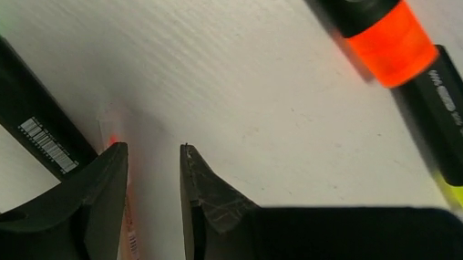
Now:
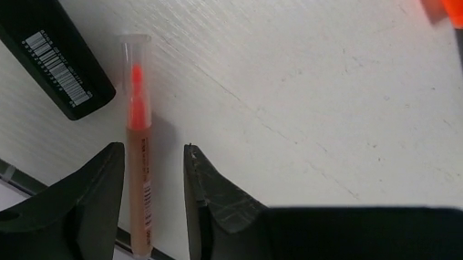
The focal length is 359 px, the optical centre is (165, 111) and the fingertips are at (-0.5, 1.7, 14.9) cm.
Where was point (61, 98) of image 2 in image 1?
[53, 167]
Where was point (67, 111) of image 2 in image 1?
[59, 177]
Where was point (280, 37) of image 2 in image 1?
[234, 103]
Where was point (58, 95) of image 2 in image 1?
[51, 165]
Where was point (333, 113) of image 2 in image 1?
[292, 161]
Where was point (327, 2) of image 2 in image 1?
[271, 72]
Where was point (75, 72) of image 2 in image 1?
[62, 146]
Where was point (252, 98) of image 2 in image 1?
[218, 153]
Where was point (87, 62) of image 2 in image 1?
[73, 137]
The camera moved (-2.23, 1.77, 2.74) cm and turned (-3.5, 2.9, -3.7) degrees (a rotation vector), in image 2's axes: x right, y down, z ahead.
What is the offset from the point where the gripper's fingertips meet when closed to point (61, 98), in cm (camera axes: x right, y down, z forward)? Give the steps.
In image 1: (53, 167)
Lens distortion: small
Corrected for the turn = (53, 167) rotated by (3.5, -2.9, 3.7) degrees = (31, 138)
Parallax in y = 138 - 98 = 40 px
Pixels from centre = 138 - 111 = 27 px
Depth = (focal length * move down - pixels from centre * move ahead) / parallax = (359 * 1.77 - 27 * 2.74) / 40 = (635.43 - 73.98) / 40 = 561.45 / 40 = 14.0 cm
Right of the camera = (x - centre x) * depth / focal length = (61 - 165) * 14.0 / 359 = -4.1 cm
Down from the camera = (y - centre y) * depth / focal length = (98 - 111) * 14.0 / 359 = -0.5 cm
Offset = (right, down, depth) - fingertips = (-4.1, -0.5, 14.0) - (-0.5, 1.7, 14.9) = (-3.6, -2.2, -0.9) cm
Is that point where the fingertips would close? no
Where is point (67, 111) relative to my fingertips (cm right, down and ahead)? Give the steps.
In image 1: (59, 177)
Lens distortion: small
Corrected for the turn = (59, 177) rotated by (3.5, -2.9, 3.7) degrees = (37, 148)
Parallax in y = 148 - 111 = 37 px
Pixels from centre = 148 - 111 = 37 px
Depth = (focal length * move down - pixels from centre * move ahead) / parallax = (359 * 1.77 - 37 * 2.74) / 37 = (635.43 - 101.38) / 37 = 534.05 / 37 = 14.4 cm
Right of the camera = (x - centre x) * depth / focal length = (67 - 165) * 14.4 / 359 = -3.9 cm
Down from the camera = (y - centre y) * depth / focal length = (111 - 111) * 14.4 / 359 = 0.0 cm
Offset = (right, down, depth) - fingertips = (-3.9, 0.0, 14.4) - (-0.5, 1.7, 14.9) = (-3.4, -1.7, -0.5) cm
Is that point where the fingertips would close? maybe
